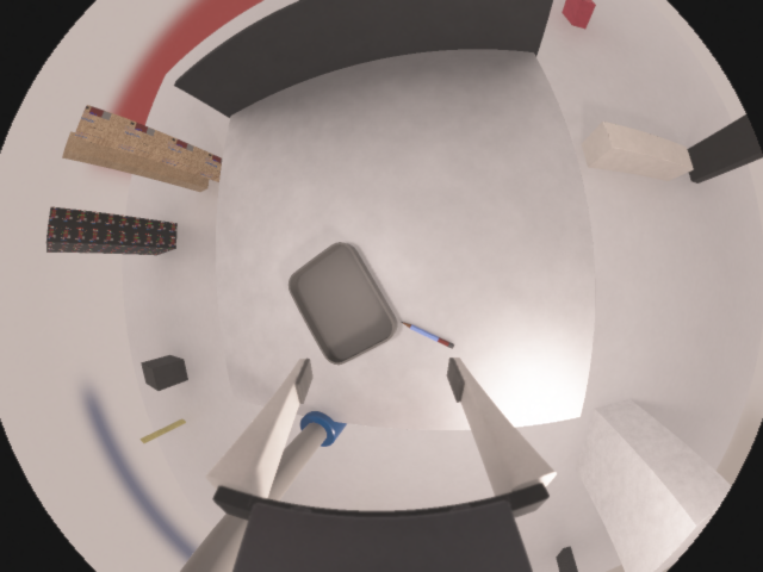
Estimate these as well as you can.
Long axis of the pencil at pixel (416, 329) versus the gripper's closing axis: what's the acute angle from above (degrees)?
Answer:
24 degrees
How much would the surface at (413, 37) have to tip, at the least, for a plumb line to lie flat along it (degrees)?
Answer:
0 degrees
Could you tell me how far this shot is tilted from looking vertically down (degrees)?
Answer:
15 degrees
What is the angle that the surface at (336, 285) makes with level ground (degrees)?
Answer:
0 degrees
